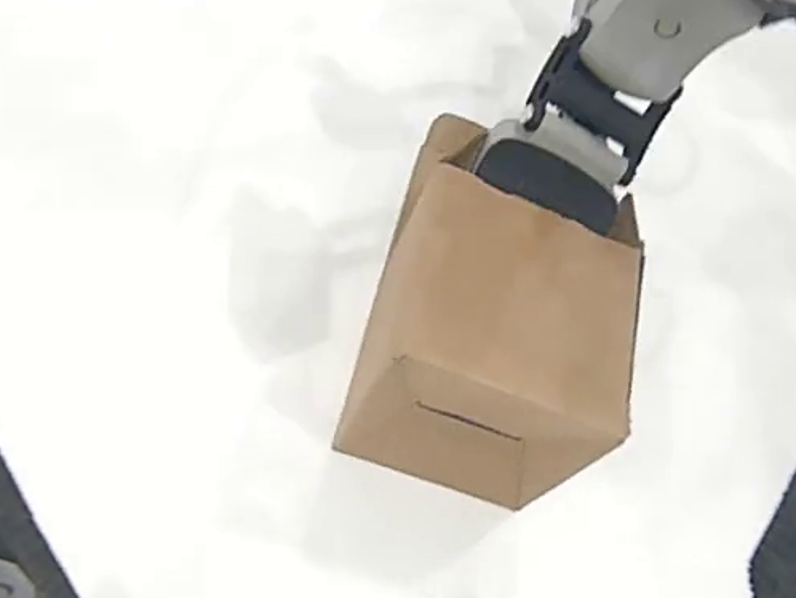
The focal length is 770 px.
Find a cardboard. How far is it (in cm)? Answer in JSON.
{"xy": [494, 370], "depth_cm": 23.7}
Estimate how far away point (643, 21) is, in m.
0.250
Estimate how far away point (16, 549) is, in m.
0.090
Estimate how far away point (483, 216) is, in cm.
25.8
